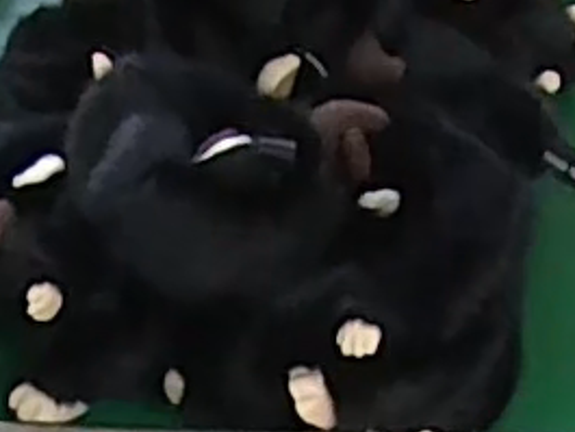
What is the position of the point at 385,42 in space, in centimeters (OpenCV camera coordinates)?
(3.4, -6.0, 41.4)

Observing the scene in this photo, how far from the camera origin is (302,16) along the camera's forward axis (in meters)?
0.415

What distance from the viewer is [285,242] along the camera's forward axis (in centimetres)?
34.5

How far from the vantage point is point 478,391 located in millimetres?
357

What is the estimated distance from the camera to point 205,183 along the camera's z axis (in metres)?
0.333

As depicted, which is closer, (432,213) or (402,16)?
(432,213)

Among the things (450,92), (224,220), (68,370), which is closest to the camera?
(224,220)

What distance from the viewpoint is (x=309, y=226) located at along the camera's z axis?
0.360 meters

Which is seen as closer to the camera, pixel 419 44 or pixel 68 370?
pixel 68 370

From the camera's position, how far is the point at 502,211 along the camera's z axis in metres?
0.362

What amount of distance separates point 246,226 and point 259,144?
0.077 ft

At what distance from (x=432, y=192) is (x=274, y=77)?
7.3 centimetres

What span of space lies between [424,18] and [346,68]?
0.106ft

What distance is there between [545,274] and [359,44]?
0.103m

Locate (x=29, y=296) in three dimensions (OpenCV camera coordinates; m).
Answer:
(-0.072, 0.022, 0.339)

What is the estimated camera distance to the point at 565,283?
16.42 inches

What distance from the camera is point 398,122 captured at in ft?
1.341

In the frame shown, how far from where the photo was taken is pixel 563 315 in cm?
40.9

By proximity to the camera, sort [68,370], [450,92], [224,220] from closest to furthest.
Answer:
[224,220], [68,370], [450,92]

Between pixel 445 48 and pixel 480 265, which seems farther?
pixel 445 48

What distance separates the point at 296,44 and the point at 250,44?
0.016 meters

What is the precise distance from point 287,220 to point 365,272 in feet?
0.093

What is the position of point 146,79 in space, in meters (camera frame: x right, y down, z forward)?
(-0.042, -0.041, 0.362)
